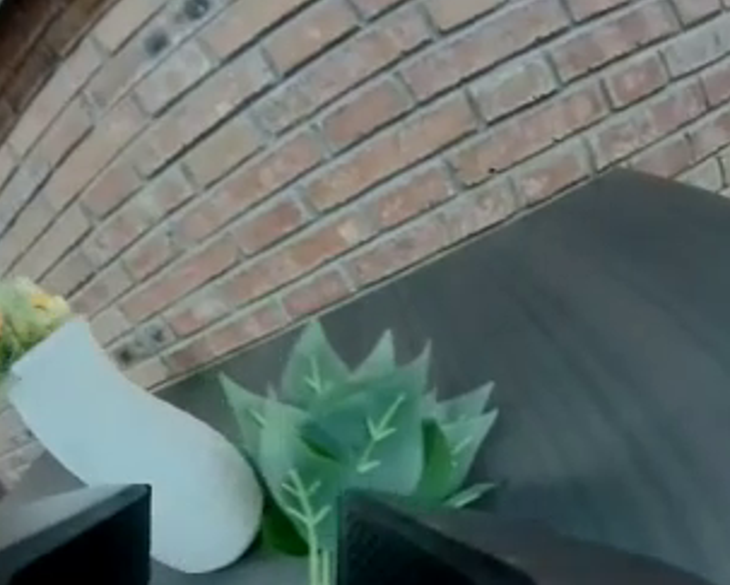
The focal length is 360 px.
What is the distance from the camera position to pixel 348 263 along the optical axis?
0.519m

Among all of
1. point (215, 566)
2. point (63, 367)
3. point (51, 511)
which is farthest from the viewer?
point (215, 566)

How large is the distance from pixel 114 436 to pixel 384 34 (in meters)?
0.502

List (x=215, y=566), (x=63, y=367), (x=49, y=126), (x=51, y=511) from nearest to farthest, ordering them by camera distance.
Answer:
(x=51, y=511) → (x=63, y=367) → (x=215, y=566) → (x=49, y=126)

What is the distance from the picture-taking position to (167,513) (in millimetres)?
193

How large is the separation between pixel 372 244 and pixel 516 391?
0.960 feet

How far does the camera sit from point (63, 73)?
0.369m

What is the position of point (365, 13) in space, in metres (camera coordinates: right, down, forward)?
(0.020, -0.336, 0.397)

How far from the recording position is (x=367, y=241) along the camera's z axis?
510 millimetres

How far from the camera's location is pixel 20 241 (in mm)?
461

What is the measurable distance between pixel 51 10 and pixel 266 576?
740 mm

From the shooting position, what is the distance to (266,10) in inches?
15.08

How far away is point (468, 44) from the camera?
420 mm

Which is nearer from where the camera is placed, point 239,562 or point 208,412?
point 239,562

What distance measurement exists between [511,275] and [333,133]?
268 mm

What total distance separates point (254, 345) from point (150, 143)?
13.70 inches

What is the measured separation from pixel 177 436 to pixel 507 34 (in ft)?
1.824

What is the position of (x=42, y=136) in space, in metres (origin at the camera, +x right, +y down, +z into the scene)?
(-0.481, -0.265, 0.399)

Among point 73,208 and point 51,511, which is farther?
point 73,208

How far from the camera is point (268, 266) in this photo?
514 millimetres

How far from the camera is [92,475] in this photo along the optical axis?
6.78 inches

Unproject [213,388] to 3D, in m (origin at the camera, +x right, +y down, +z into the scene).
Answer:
(-0.219, 0.144, 0.493)

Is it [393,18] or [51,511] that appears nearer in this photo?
[51,511]
